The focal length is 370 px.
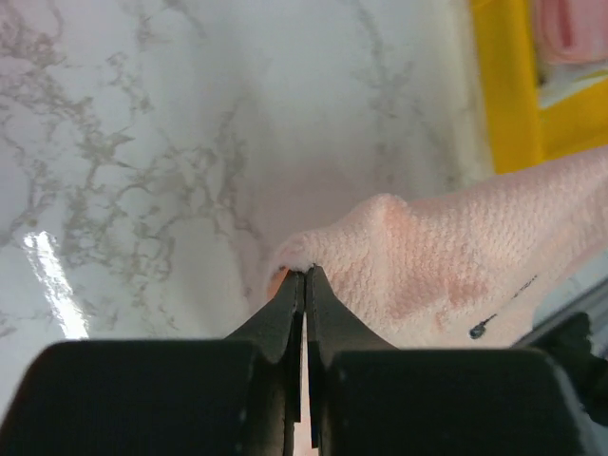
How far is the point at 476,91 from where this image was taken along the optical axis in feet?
1.32

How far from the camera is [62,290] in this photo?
25.0 cm

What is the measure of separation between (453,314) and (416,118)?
231mm

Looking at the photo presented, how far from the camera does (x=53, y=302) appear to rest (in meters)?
0.25

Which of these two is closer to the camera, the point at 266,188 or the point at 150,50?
the point at 150,50

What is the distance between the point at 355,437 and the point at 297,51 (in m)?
0.32

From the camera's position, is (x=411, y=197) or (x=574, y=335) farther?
(x=574, y=335)

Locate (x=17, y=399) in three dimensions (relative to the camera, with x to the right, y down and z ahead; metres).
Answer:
(-0.025, 0.015, 0.032)

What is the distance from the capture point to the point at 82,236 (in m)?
0.25

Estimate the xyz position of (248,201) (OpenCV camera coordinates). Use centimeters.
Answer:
(-4.9, -2.2, 30.1)

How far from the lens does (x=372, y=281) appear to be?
175mm

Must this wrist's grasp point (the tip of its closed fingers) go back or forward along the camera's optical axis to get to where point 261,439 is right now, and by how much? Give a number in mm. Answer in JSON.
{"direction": "back", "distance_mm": 104}

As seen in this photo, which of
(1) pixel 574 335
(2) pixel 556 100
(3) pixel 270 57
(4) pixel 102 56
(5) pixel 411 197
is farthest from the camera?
(1) pixel 574 335

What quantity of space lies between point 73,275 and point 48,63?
13.9cm

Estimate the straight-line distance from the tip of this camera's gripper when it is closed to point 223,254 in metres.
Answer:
0.16

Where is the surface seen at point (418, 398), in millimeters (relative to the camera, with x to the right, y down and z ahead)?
(9, 14, 31)

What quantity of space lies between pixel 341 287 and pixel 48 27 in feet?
0.81

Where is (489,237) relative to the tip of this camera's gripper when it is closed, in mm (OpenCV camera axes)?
(94, -15, 40)

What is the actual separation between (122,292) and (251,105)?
0.17 meters

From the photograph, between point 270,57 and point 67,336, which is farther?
point 270,57

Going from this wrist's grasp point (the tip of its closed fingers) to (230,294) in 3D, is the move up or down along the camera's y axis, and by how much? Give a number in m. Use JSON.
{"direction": "down", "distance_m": 0.034}

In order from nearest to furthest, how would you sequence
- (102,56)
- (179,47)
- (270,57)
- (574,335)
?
(102,56), (179,47), (270,57), (574,335)

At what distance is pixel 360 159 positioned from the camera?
0.34 metres

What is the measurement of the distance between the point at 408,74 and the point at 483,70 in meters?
0.10

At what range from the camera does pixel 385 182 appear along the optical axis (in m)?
0.36

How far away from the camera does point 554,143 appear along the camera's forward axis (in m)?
0.47

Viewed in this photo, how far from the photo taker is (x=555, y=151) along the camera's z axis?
46.6 centimetres
